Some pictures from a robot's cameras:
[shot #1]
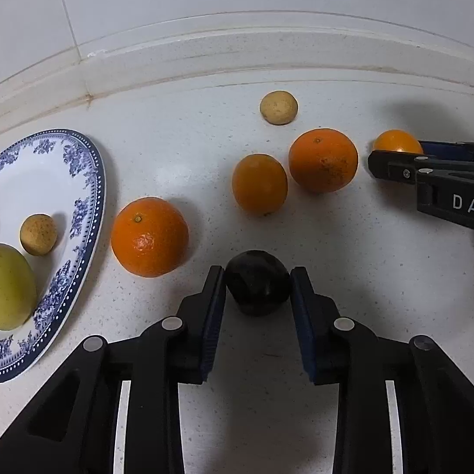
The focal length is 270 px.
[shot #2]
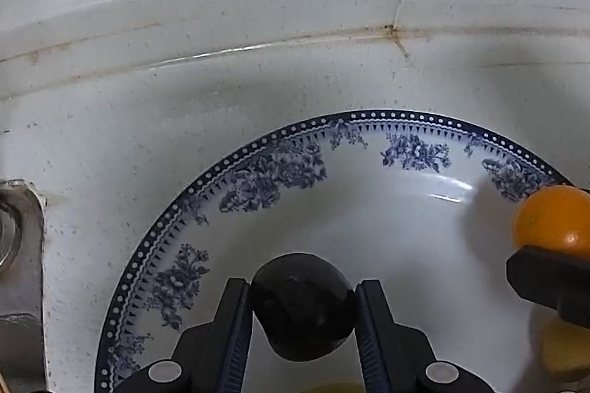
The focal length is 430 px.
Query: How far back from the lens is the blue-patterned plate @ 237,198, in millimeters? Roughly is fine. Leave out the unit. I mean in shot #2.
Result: 157
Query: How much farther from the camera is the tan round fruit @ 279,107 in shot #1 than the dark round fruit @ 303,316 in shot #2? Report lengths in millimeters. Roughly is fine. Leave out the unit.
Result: 78
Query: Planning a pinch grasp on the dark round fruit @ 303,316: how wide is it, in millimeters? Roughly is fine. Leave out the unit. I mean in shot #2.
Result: 26
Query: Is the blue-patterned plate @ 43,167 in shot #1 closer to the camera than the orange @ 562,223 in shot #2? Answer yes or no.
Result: No
